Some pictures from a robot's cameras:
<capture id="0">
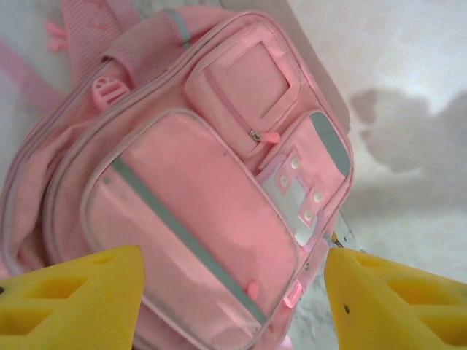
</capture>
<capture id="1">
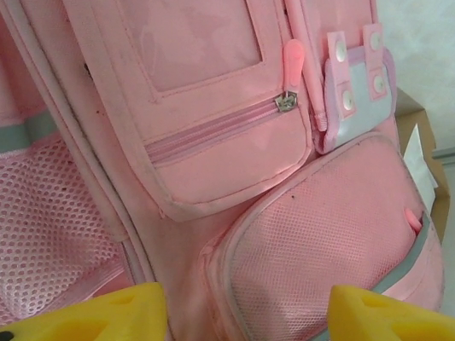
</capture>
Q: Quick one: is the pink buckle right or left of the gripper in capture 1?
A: Right
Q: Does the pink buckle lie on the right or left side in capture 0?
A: Left
